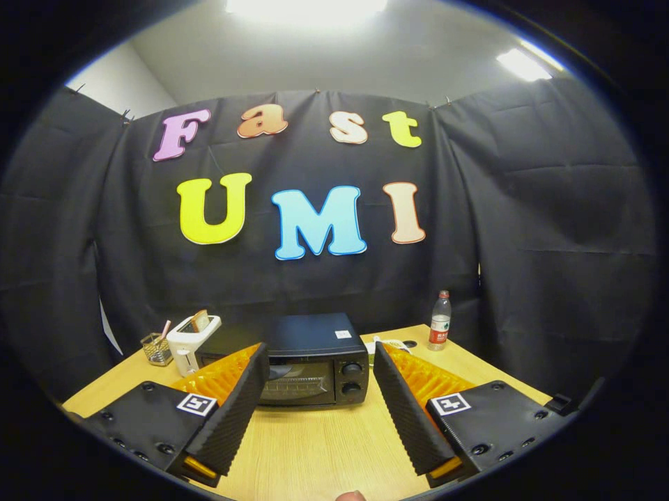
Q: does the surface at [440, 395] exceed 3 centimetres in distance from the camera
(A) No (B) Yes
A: B
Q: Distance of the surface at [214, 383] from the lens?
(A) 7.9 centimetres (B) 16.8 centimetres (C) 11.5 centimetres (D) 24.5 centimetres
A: A
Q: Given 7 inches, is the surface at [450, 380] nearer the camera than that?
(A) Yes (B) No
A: A
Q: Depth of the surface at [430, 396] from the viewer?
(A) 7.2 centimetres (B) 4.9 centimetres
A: A
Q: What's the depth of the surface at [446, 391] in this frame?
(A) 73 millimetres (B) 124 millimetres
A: A
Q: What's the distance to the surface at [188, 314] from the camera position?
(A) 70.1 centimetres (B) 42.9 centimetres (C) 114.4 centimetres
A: A
